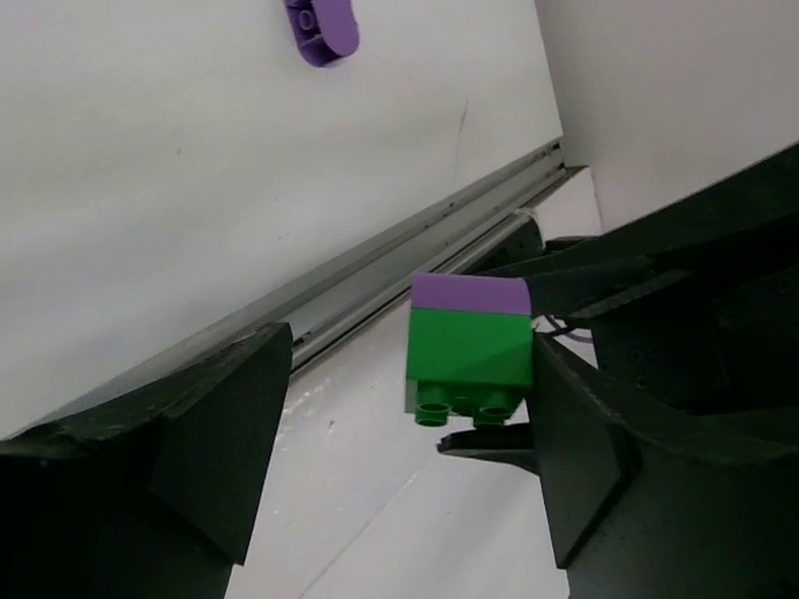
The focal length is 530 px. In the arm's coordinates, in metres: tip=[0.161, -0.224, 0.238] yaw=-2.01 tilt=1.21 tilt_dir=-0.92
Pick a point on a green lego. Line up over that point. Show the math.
Green lego: at (468, 358)
Going straight down, the gripper lands at: (402, 338)
Offset right in the picture: about -0.001 m
Offset up in the picture: about -0.005 m
Picture right, in the arm's axes = (cos(yaw), sin(yaw)) = (cos(-2.01), sin(-2.01)) = (-0.425, -0.905)
Picture up, in the arm's axes = (-sin(yaw), cos(yaw)) = (0.905, -0.425)
Move = offset right * picture right + offset up * picture up = -0.001 * (-0.425, -0.905) + (-0.005) * (0.905, -0.425) = (-0.004, 0.003) m
Goal = tip + move = (0.161, -0.224) + (-0.004, 0.003) = (0.157, -0.221) m
Length of the move = sqrt((-0.004)^2 + 0.003^2) = 0.005 m
Already lined up (within 0.02 m)? 0.005 < 0.02, so yes
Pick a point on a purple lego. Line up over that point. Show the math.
Purple lego: at (323, 22)
Going straight down, the gripper lands at: (402, 338)
Offset right in the picture: about 0.122 m, ignoring height (the point only appears left of the landing spot because of the viewpoint)
Offset up in the picture: about 0.224 m
Picture right, in the arm's axes = (cos(yaw), sin(yaw)) = (cos(-2.01), sin(-2.01)) = (-0.425, -0.905)
Picture up, in the arm's axes = (-sin(yaw), cos(yaw)) = (0.905, -0.425)
Move = offset right * picture right + offset up * picture up = 0.122 * (-0.425, -0.905) + 0.224 * (0.905, -0.425) = (0.151, -0.206) m
Goal = tip + move = (0.161, -0.224) + (0.151, -0.206) = (0.312, -0.430) m
Length of the move = sqrt(0.151^2 + (-0.206)^2) = 0.255 m
Already lined up (within 0.02 m)? 0.255 >= 0.02, so no
